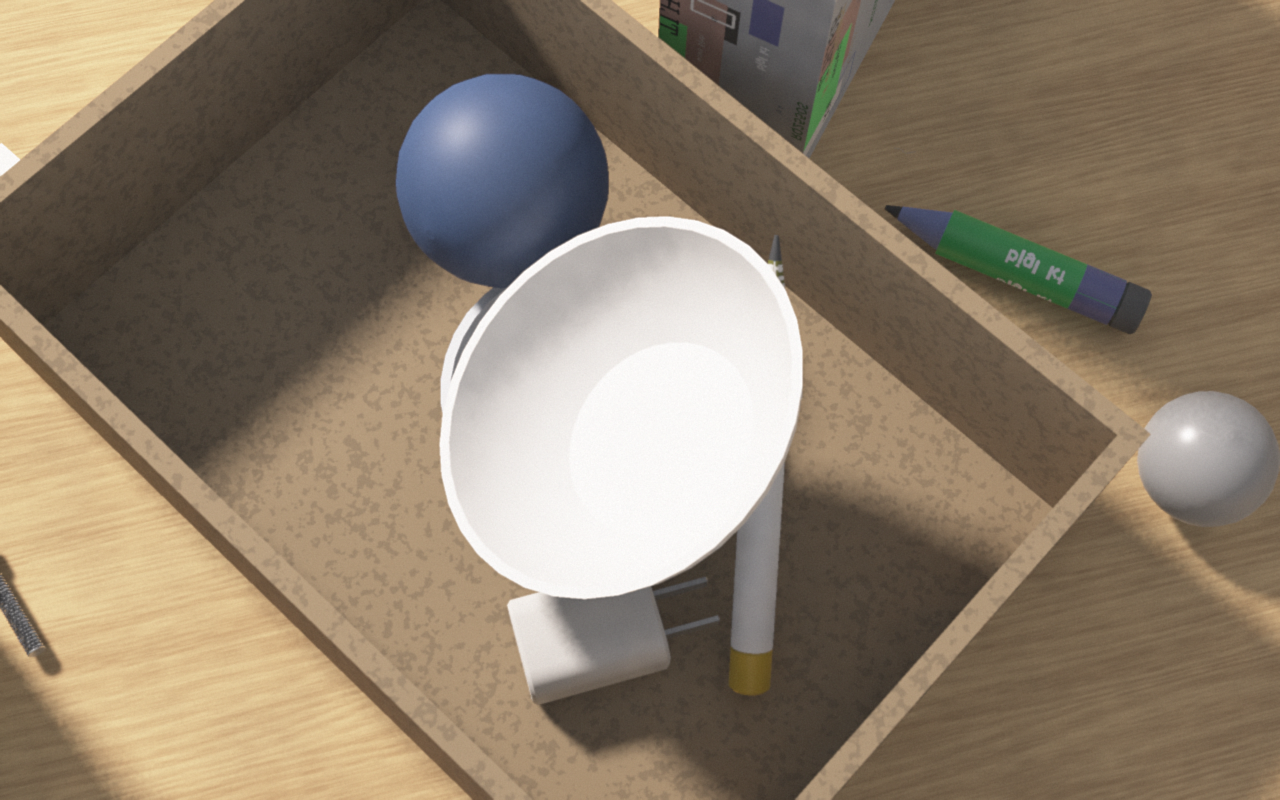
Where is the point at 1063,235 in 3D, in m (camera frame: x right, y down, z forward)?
(0.146, -0.057, 0.599)

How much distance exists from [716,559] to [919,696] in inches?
4.13

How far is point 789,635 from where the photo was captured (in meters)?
0.543

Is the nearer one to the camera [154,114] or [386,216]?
[154,114]

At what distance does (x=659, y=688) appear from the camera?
536 millimetres

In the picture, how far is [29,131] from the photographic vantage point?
1.989 ft

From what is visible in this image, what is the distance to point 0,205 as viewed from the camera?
1.686ft

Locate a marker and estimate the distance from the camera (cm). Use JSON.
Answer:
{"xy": [1029, 266], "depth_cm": 57.7}

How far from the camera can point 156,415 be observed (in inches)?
22.28

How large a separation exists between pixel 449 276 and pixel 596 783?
0.177 m

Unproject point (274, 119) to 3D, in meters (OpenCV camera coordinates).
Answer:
(-0.127, -0.097, 0.602)

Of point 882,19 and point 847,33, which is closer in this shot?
point 847,33

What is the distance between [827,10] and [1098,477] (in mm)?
156

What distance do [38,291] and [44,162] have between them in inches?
2.29

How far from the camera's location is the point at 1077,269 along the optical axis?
0.576m

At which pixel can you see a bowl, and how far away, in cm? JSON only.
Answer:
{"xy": [622, 408], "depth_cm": 52.2}

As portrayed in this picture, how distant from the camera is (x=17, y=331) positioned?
49.8 centimetres

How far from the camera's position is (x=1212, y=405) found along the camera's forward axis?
21.03 inches

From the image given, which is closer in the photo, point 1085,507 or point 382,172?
point 1085,507
